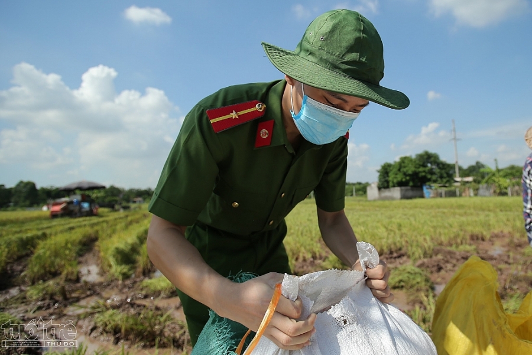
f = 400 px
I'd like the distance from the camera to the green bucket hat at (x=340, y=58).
721mm.
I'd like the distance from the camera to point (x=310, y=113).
818mm.
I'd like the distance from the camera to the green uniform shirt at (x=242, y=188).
895mm.
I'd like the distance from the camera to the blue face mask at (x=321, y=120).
816mm.
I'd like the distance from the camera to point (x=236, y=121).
824mm.
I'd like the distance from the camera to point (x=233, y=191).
901mm.
